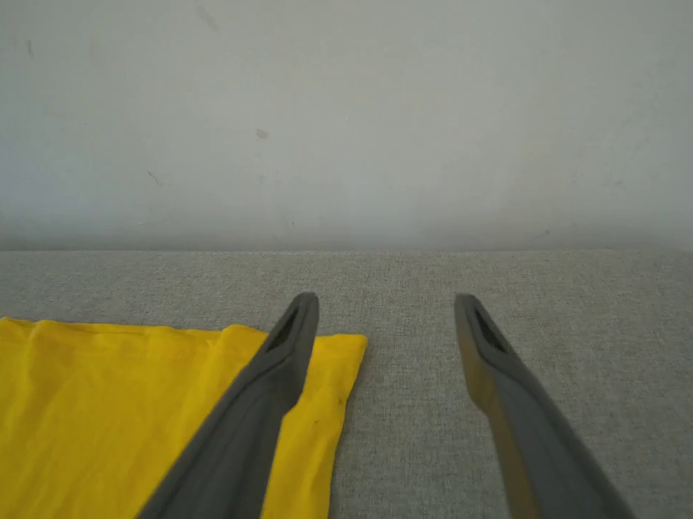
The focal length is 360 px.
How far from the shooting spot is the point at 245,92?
0.883ft

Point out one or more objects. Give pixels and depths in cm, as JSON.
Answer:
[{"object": "wall", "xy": [389, 109], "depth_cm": 26.1}]

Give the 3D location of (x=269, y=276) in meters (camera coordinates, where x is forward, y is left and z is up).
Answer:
(0.301, 0.062, -0.014)

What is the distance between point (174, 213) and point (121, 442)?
24.4cm

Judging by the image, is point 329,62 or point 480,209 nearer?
point 329,62

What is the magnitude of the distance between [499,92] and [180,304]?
28.2cm

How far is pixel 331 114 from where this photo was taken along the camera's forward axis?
27.3 cm

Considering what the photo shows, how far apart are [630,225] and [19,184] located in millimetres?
615

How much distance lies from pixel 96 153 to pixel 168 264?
0.12m

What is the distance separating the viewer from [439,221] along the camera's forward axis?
0.35 m

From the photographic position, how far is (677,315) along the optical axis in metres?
0.23

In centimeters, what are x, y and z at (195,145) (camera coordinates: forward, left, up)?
(31.7, 12.7, 9.7)

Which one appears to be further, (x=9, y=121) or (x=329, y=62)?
(x=9, y=121)

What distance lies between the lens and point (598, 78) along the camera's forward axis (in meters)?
0.23

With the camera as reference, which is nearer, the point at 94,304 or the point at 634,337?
the point at 634,337

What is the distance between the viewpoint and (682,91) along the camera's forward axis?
22.6 centimetres

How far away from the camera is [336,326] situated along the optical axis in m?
0.25

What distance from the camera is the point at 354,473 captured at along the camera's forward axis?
18.6cm
